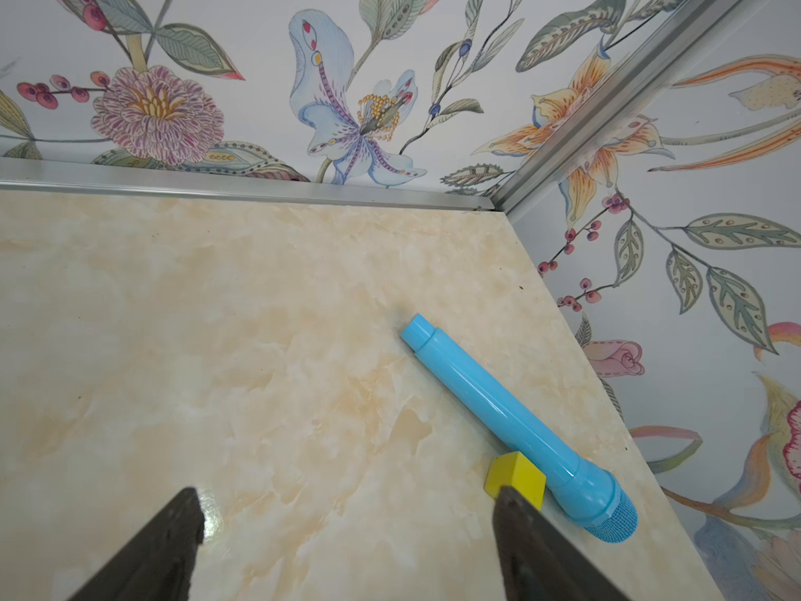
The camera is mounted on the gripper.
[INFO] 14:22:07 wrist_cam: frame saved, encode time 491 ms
Q: lateral offset of the adjacent blue tube near (x=507, y=416) from the end effector's fingertips. Use a full sentence.
The lateral move that lines the hand up with the adjacent blue tube near (x=507, y=416) is 12.8 centimetres to the right.

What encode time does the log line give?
491 ms

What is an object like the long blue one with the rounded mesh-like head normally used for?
It looks like a microphone, which is used for speaking or singing into.

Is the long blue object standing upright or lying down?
Lying down

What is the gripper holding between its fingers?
The gripper isn't holding anything.

